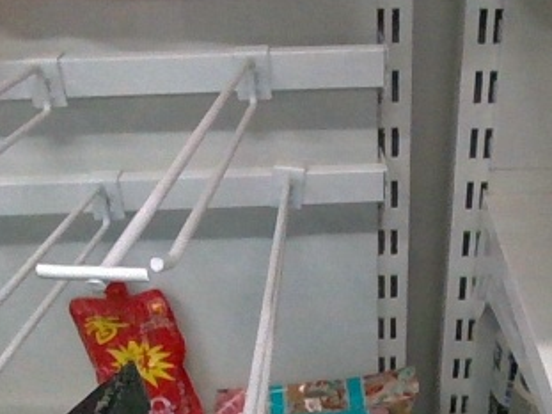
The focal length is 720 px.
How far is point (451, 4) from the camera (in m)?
0.548
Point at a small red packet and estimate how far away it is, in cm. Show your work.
Pixel: (125, 329)
Edge pixels: (97, 378), (184, 341)
Size in the image = √((184 − 97)² + (378 − 341)²) = 95 px
Real size ≈ 8.7 cm
Distance = focal length × real size / size in the image = 720 × 8.7 / 95 = 65.9 cm
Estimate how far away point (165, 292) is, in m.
0.640
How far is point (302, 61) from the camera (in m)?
0.516
